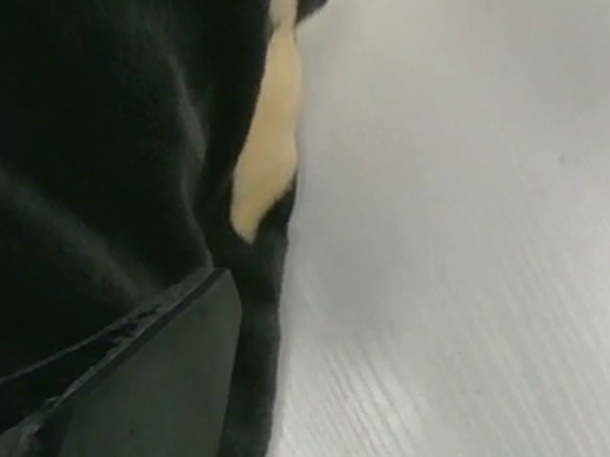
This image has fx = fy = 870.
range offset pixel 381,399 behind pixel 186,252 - 0.070 m
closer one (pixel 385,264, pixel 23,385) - pixel 23,385
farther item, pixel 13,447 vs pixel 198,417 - pixel 198,417
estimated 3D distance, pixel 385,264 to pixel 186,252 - 0.089 m
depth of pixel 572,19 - 0.281 m
